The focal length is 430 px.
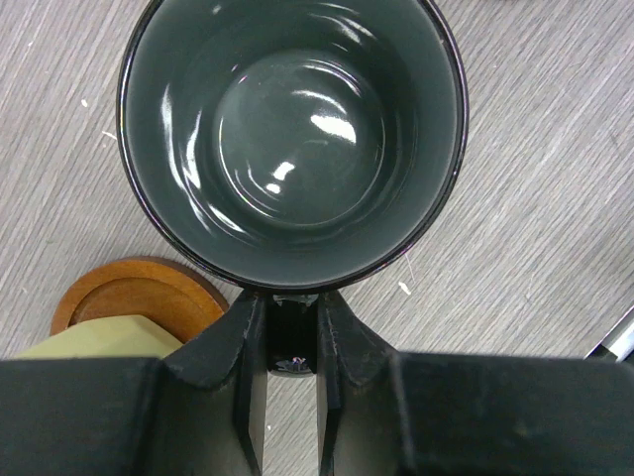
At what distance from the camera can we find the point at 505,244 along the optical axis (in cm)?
21.8

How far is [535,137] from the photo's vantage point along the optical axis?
0.210m

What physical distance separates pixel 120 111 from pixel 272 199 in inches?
1.95

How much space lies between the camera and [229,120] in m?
0.130

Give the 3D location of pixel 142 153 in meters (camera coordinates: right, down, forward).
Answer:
(-0.046, -0.022, 0.111)

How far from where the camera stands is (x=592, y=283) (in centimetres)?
21.9

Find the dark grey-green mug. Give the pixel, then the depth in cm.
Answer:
[293, 139], 13.3 cm

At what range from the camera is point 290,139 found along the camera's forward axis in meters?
0.133

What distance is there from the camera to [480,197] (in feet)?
0.707

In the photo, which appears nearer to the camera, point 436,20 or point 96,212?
point 436,20

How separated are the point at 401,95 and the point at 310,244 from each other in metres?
0.049

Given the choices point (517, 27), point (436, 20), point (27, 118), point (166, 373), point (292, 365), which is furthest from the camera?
point (27, 118)

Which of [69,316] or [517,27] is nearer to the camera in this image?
[517,27]

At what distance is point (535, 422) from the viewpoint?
0.104ft

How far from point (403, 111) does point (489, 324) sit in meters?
0.146

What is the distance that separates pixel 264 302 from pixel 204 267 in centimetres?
2.0

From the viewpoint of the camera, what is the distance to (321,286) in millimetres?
113

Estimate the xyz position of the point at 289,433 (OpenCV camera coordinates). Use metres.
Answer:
(-0.016, 0.112, 0.242)
